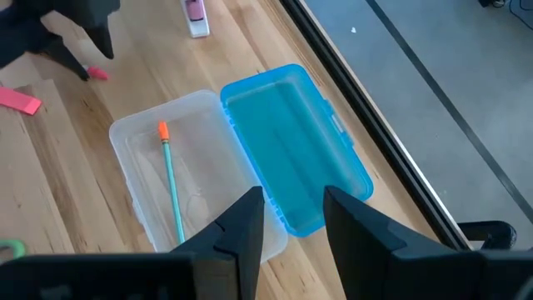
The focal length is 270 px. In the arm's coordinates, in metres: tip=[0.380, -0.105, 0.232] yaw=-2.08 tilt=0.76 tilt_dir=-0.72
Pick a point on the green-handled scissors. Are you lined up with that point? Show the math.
Green-handled scissors: pixel (12, 244)
Going straight down, the gripper lands at: (241, 239)
Error right in the image: about -0.232 m
Error up in the image: about -0.009 m
Image right, in the arm's axes = (cos(yaw), sin(yaw)) = (cos(-2.08), sin(-2.08)) = (-0.487, -0.873)
Image up, in the arm's axes = (-sin(yaw), cos(yaw)) = (0.873, -0.487)
Move = error right * image right + error up * image up = -0.232 * (-0.487, -0.873) + (-0.009) * (0.873, -0.487) = (0.105, 0.207) m
Target = tip + move = (0.380, -0.105) + (0.105, 0.207) = (0.485, 0.102) m
Length of the move = sqrt(0.105^2 + 0.207^2) = 0.232 m
Lined up (within 0.02 m)? 0.232 >= 0.02, so no
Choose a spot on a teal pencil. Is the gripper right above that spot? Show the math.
Teal pencil: pixel (163, 129)
Going straight down, the gripper lands at: (241, 239)
Error right in the image: about -0.103 m
Error up in the image: about 0.128 m
Image right, in the arm's axes = (cos(yaw), sin(yaw)) = (cos(-2.08), sin(-2.08)) = (-0.487, -0.873)
Image up, in the arm's axes = (-sin(yaw), cos(yaw)) = (0.873, -0.487)
Move = error right * image right + error up * image up = -0.103 * (-0.487, -0.873) + 0.128 * (0.873, -0.487) = (0.162, 0.028) m
Target = tip + move = (0.380, -0.105) + (0.162, 0.028) = (0.542, -0.077) m
Length of the move = sqrt(0.162^2 + 0.028^2) = 0.164 m
Lined up (within 0.02 m)? 0.164 >= 0.02, so no
